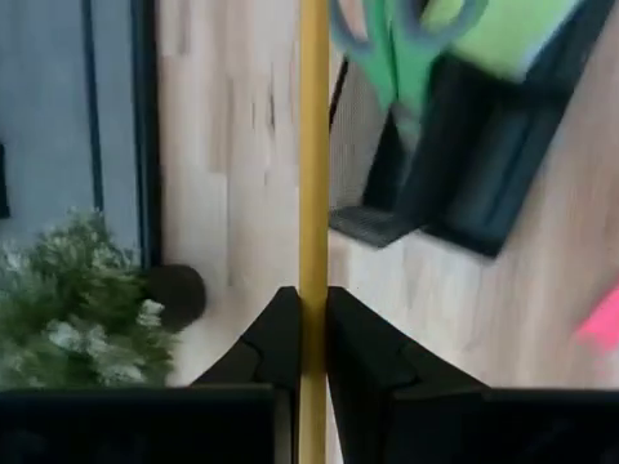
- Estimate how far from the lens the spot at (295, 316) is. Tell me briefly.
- Somewhere near 8.5cm.
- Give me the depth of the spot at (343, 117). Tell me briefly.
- I'd say 24.3cm.
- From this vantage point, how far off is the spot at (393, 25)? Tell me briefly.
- I'd estimate 18.4cm.
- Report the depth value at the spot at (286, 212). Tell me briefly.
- 37.4cm.
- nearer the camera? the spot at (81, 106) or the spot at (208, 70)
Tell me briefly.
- The nearer one is the spot at (208, 70).
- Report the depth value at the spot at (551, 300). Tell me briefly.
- I'd estimate 28.1cm.
